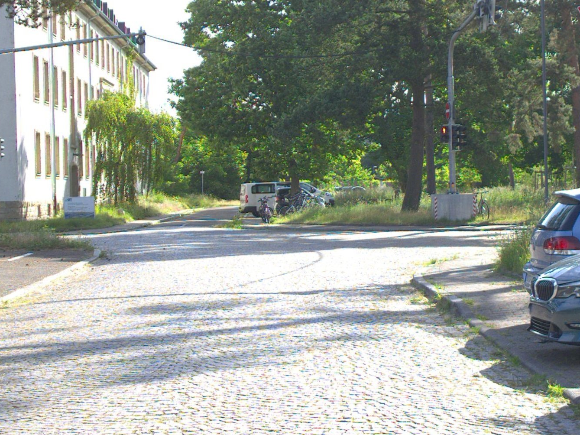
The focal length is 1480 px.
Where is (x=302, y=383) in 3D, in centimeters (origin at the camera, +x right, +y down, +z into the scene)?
(10, 127, 1147)

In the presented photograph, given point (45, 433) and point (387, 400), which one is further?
point (387, 400)

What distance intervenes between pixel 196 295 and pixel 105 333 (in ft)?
16.7

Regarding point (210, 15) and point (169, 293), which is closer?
point (169, 293)

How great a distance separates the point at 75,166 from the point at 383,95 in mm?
23536

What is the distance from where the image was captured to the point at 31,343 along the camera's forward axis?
1479cm

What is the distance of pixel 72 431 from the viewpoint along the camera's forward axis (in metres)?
9.20

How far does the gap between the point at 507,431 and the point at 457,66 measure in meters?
46.0

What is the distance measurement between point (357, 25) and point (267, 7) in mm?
11976

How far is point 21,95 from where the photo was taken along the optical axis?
62.9m

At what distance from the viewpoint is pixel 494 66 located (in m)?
54.4

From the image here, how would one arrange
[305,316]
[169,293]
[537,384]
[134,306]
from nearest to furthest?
[537,384] → [305,316] → [134,306] → [169,293]

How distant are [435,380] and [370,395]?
43.5 inches

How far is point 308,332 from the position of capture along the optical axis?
15.3 m

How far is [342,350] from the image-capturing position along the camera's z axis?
13463 mm

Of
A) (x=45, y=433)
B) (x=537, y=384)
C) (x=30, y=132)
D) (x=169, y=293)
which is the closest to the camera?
(x=45, y=433)

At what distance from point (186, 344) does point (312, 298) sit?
5879 millimetres

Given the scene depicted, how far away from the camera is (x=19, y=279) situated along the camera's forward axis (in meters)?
25.3

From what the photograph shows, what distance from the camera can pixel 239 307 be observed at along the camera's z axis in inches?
731

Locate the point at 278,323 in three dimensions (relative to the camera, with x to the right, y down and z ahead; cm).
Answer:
(-13, 116, 1637)

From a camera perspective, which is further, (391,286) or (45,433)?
(391,286)

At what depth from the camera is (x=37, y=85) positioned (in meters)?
64.6

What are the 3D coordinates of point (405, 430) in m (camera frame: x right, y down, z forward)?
(0.72, 1.31, 9.21)
